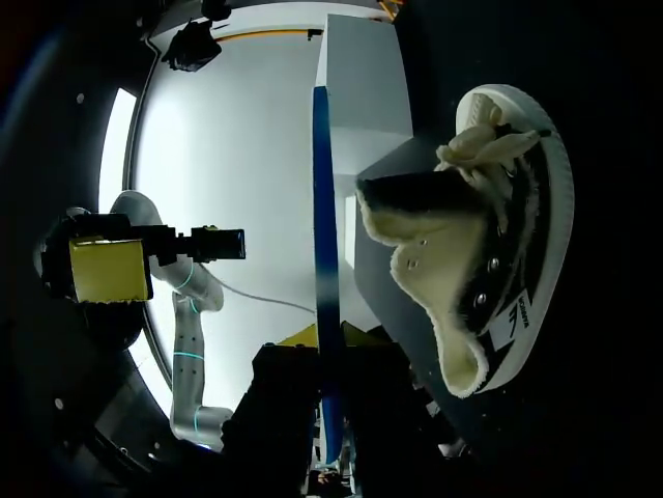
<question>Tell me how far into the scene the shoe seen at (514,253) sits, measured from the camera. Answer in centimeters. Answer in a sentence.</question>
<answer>The camera is separated from the shoe seen at (514,253) by 8.7 cm.</answer>
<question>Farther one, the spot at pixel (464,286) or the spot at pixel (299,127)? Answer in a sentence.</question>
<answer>Measured from the camera, the farther of the spot at pixel (464,286) and the spot at pixel (299,127) is the spot at pixel (299,127).</answer>
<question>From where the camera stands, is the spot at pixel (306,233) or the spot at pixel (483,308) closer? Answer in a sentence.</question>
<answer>For the spot at pixel (306,233) versus the spot at pixel (483,308), closer to the camera is the spot at pixel (483,308).</answer>
